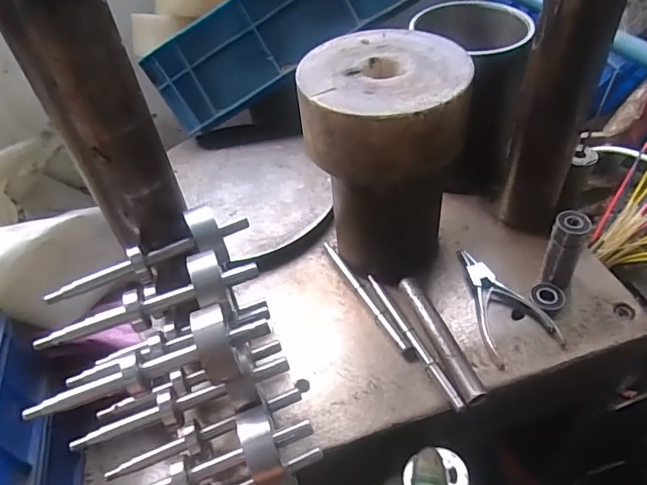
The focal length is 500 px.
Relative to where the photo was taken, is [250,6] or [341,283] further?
[250,6]

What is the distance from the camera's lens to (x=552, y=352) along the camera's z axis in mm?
461

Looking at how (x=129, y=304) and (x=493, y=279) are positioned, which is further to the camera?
(x=493, y=279)

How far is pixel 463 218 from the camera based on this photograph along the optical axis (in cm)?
58.7

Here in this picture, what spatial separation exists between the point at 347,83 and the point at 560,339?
30.9cm

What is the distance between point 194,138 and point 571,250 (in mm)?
508

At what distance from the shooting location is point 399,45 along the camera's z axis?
0.445m

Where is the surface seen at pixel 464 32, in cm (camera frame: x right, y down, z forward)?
(16.7, -24.8, 58.2)

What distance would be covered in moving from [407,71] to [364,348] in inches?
10.24

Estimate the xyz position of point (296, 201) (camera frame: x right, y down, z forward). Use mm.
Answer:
(-33, -51, 613)

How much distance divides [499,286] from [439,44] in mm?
243

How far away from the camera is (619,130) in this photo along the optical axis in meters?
0.687

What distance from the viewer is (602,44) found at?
0.426 meters

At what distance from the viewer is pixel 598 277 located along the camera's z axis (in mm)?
512

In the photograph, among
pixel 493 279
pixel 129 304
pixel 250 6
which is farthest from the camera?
pixel 250 6

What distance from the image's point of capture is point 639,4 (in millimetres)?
1172

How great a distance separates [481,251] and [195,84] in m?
0.425

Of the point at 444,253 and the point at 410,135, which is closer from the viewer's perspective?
the point at 410,135

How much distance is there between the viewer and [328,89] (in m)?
0.401

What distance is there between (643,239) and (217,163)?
554mm

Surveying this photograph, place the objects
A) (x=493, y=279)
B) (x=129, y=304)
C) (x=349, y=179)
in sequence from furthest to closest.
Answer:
(x=493, y=279), (x=349, y=179), (x=129, y=304)

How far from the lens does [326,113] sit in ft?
1.277

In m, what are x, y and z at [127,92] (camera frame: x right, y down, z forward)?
(-0.135, -0.103, 0.346)
